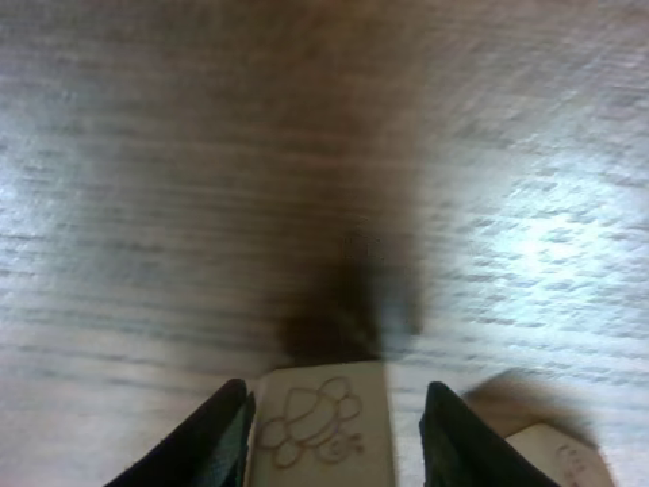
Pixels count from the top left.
camera depth of the point at x=556, y=371 ... 0.10 meters
sensor-to-point at x=315, y=145 distance ... 0.07 meters
the point at x=544, y=209 depth value ... 0.08 meters
extra depth of the point at x=35, y=382 over the point at x=168, y=177 ... 0.04 meters
the point at x=134, y=72 depth from viewpoint ... 0.06 meters
the point at x=281, y=150 camera depth ... 0.07 meters
